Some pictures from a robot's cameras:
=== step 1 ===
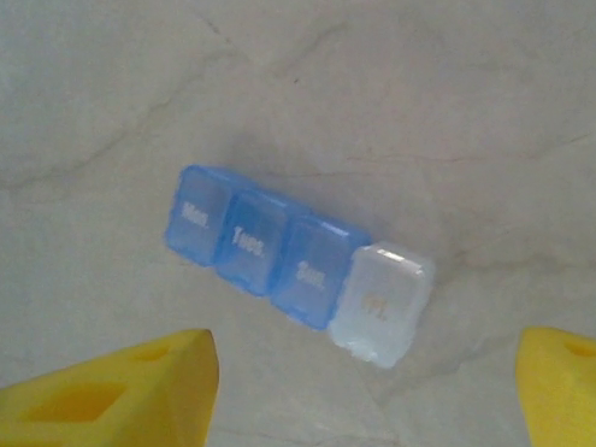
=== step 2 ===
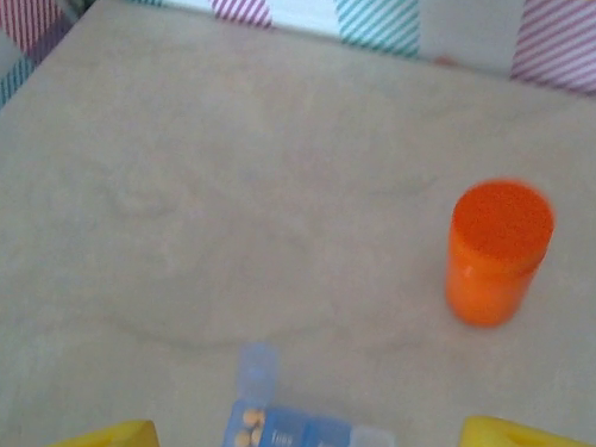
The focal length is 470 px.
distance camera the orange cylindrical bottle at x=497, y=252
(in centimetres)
23.7 cm, roughly.
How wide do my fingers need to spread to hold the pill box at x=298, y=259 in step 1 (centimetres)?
Something like 2.8 cm.
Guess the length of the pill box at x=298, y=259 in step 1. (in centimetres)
My estimate is 4.0 cm.
